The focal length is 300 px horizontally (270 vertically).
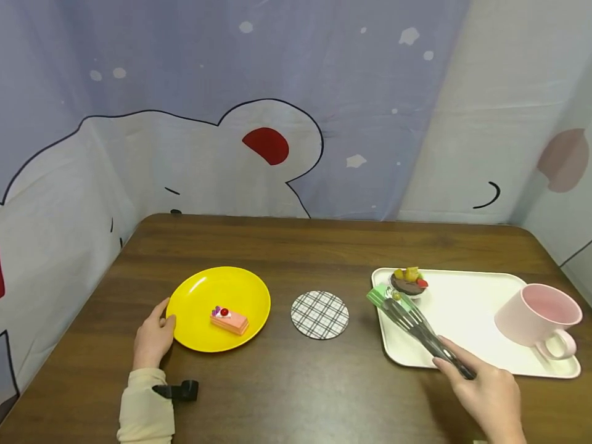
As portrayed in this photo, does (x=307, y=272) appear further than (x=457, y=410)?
Yes

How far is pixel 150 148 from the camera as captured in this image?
2.264ft

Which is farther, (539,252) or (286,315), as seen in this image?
(539,252)

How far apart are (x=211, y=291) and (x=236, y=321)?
0.084m

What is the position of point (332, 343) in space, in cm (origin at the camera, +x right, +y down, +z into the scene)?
(6.5, 24.3, 55.2)

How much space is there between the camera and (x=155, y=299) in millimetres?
609

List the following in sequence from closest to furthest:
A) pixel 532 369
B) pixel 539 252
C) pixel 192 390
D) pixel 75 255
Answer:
pixel 192 390 < pixel 532 369 < pixel 75 255 < pixel 539 252

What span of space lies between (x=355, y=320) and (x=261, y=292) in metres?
0.191

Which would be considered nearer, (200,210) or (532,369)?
(532,369)

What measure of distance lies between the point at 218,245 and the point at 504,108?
68.7 cm

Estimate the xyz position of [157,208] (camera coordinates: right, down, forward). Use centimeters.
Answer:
(-38.4, -4.2, 81.2)

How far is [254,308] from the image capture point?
570 mm

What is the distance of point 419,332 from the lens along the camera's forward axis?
48.3cm

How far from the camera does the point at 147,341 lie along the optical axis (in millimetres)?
463

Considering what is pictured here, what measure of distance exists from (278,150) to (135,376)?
52.9 centimetres

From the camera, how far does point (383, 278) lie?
633 mm

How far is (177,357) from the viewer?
517mm

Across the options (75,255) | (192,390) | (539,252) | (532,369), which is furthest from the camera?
(539,252)

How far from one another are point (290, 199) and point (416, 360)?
468 millimetres

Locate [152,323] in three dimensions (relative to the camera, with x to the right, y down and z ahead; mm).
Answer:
(-244, 191, 494)

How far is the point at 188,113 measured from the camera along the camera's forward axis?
2.034ft

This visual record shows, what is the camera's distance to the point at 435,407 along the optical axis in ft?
1.560

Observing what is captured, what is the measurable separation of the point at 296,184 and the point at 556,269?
0.610 m
